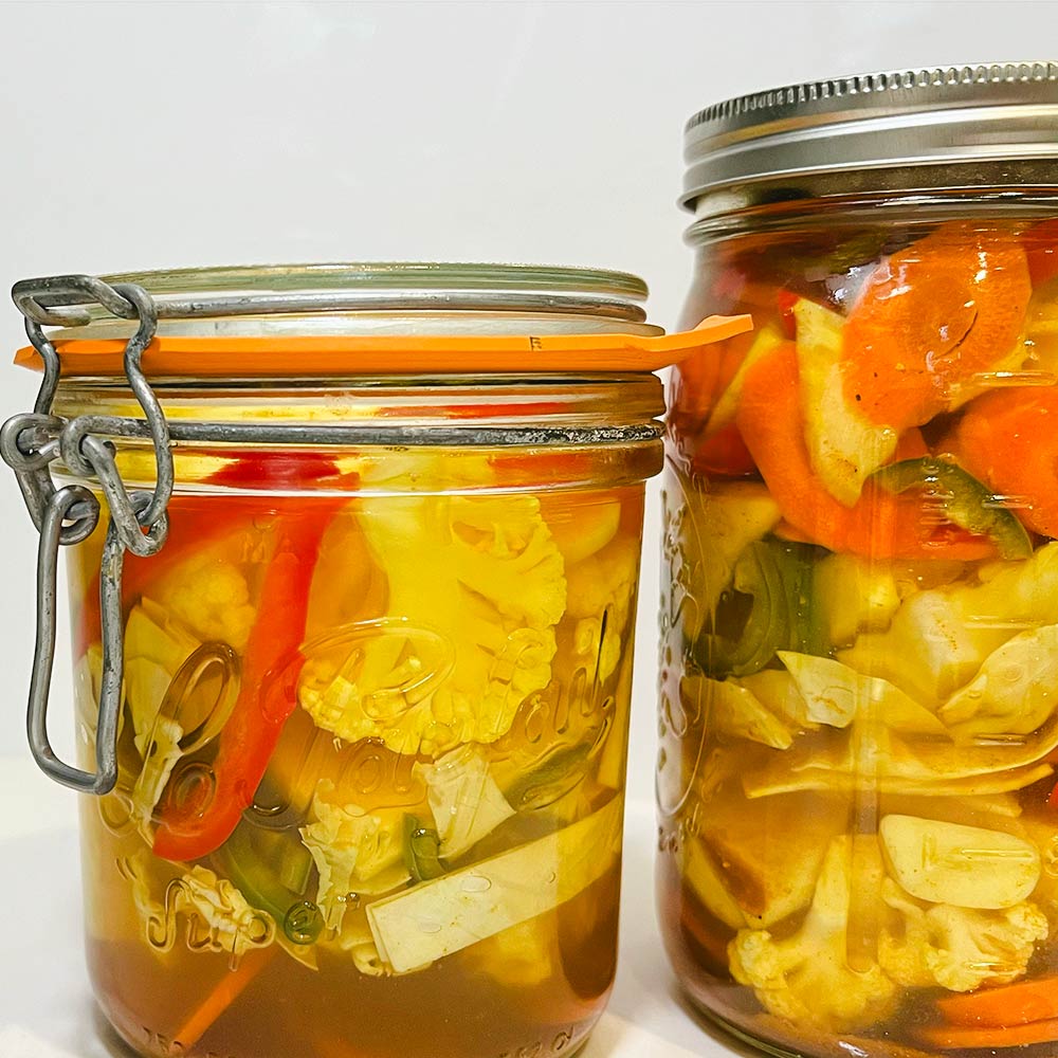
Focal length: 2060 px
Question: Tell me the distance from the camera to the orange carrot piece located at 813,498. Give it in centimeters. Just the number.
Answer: 37.0

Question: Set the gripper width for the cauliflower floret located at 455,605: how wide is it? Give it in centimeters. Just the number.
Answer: 4.3

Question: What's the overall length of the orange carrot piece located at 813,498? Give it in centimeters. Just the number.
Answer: 5.0

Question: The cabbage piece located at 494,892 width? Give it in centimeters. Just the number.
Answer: 1.2

